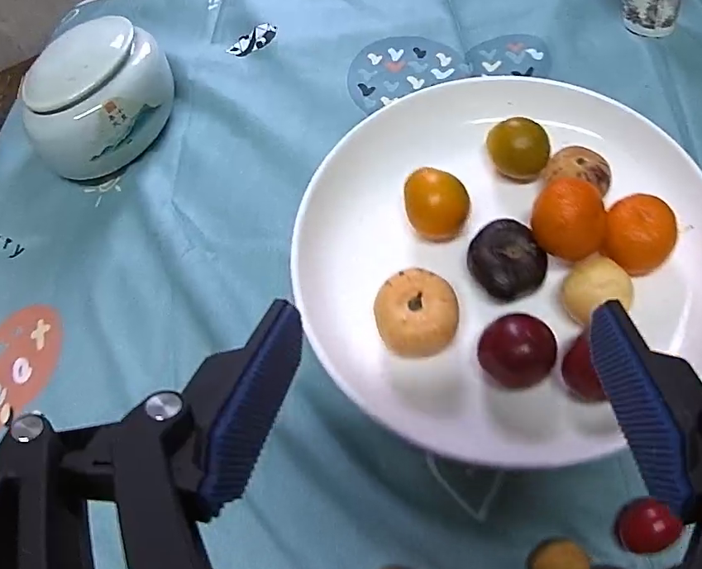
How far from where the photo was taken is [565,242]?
242mm

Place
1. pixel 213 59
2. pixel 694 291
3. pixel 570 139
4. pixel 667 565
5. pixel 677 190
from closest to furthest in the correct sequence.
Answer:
pixel 667 565 < pixel 694 291 < pixel 677 190 < pixel 570 139 < pixel 213 59

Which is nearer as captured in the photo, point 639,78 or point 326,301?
point 326,301

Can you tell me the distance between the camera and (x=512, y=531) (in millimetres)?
221

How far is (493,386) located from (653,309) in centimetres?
10.2

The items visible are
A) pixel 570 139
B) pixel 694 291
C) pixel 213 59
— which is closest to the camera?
pixel 694 291

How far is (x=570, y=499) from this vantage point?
22.0 cm

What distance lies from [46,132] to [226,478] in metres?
0.344

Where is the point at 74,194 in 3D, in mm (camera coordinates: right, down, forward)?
(-226, -59, 363)

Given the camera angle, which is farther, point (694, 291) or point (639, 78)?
point (639, 78)

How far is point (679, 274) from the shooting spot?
0.831 feet

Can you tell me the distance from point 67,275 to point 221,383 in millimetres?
294

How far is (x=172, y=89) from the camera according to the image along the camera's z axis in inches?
14.81

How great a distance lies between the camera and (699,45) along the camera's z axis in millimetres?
337

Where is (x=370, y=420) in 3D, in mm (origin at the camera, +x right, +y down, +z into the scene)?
(8, 71, 257)

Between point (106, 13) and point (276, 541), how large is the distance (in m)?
0.558

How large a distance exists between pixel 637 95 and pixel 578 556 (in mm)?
327

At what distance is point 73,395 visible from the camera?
284mm

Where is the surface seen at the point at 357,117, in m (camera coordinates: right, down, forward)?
(0.003, -0.120, 0.355)

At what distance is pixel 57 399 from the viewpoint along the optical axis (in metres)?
0.283

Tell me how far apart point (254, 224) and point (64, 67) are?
19.4 centimetres

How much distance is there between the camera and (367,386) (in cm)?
24.4

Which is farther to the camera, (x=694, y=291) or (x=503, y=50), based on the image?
(x=503, y=50)
